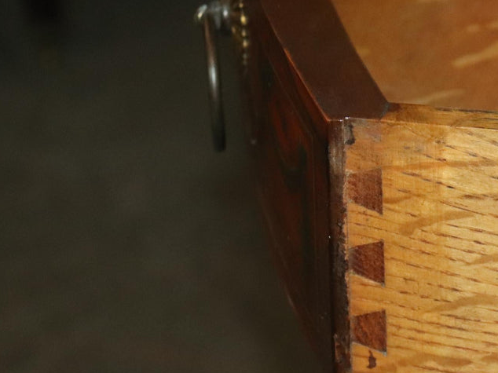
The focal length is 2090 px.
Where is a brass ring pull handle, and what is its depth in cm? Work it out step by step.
Pixel: (210, 29)
Edges: (213, 1), (217, 151)
Span in the image = sqrt((217 - 213)^2 + (151 - 1)^2) = 150 px
Real span ≈ 5.3 cm
Depth = focal length * real span / span in the image = 2090 * 5.3 / 150 = 73.8 cm
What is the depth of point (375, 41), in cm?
76.1
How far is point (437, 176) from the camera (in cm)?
58.4
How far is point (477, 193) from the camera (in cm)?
58.3
